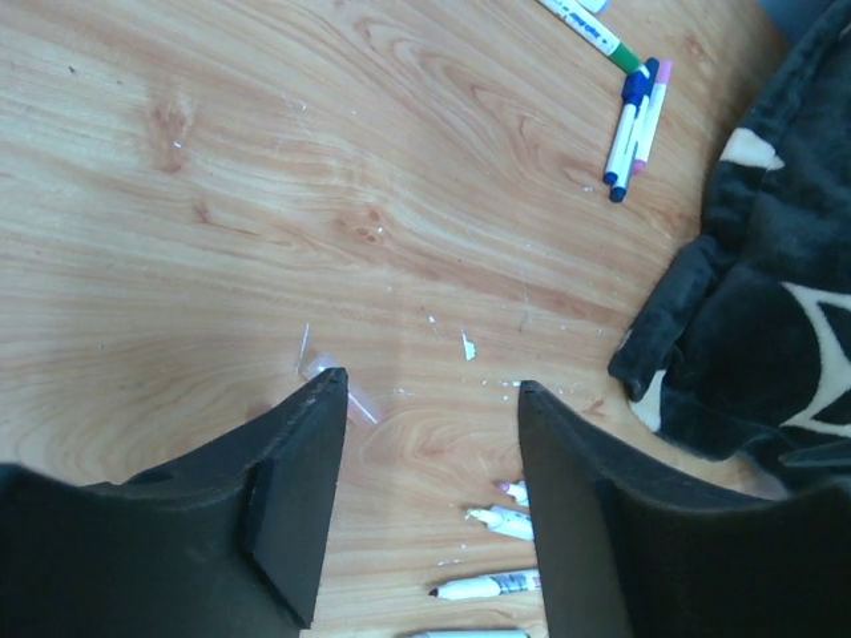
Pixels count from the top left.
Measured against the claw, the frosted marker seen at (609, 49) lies right.
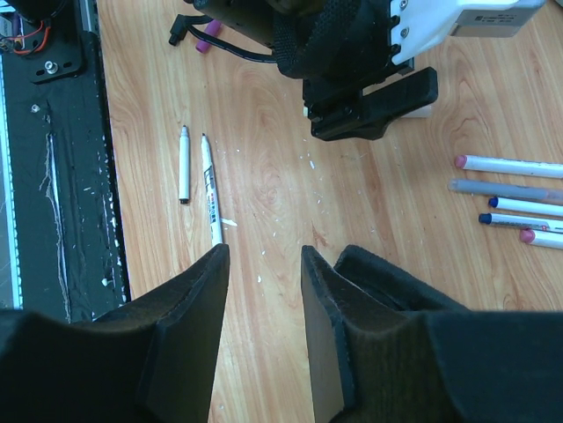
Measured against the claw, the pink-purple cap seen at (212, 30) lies left.
